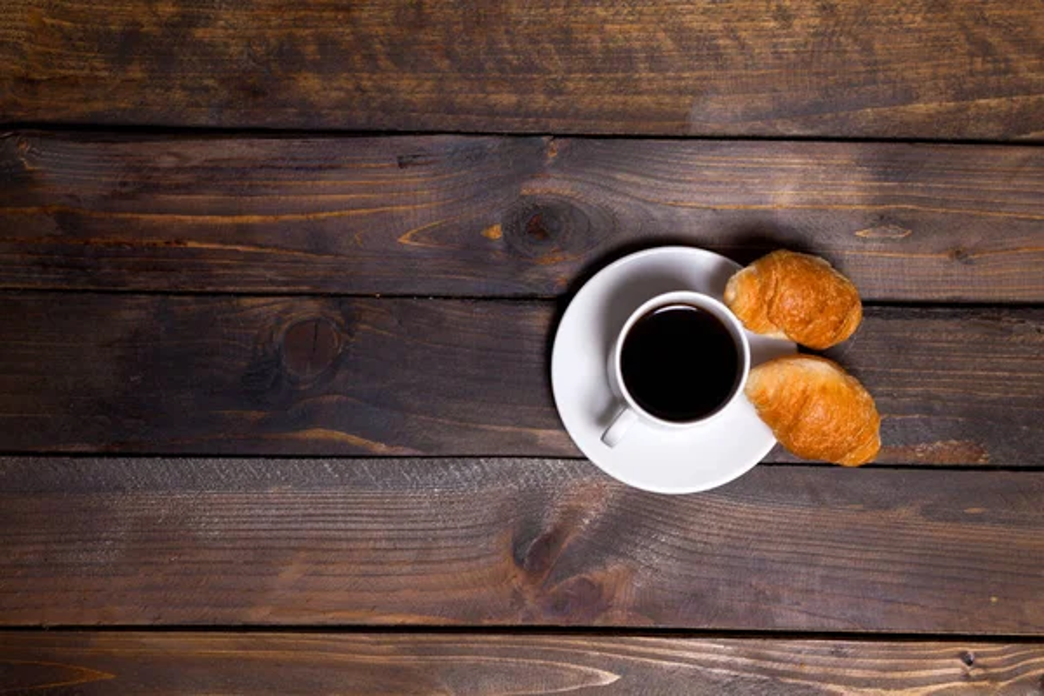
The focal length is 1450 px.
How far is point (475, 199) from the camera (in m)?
0.92
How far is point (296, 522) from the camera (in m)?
0.92
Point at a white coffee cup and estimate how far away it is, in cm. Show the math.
Location: (625, 395)
Endpoints: (602, 441), (728, 308)
Apparent span = sqrt((728 - 602)**2 + (441 - 308)**2) = 183 px
Real span ~ 10.6 cm
Depth = focal length * real span / apparent span = 1450 * 10.6 / 183 = 84.0 cm
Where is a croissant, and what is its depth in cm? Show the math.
Location: (816, 409)
Endpoints: (752, 369), (879, 448)
Apparent span = sqrt((879 - 752)**2 + (448 - 369)**2) = 150 px
Real span ~ 8.8 cm
Depth = focal length * real span / apparent span = 1450 * 8.8 / 150 = 85.1 cm
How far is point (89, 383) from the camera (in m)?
0.92
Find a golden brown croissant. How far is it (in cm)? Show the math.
Location: (796, 300)
Endpoints: (728, 284), (862, 315)
Apparent span = sqrt((862 - 728)**2 + (315 - 284)**2) = 138 px
Real span ~ 8.2 cm
Depth = focal length * real span / apparent span = 1450 * 8.2 / 138 = 86.2 cm
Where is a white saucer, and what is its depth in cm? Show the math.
Location: (599, 402)
Endpoints: (611, 265), (693, 491)
Apparent span = sqrt((693 - 611)**2 + (491 - 265)**2) = 240 px
Real span ~ 14.8 cm
Depth = focal length * real span / apparent span = 1450 * 14.8 / 240 = 89.4 cm
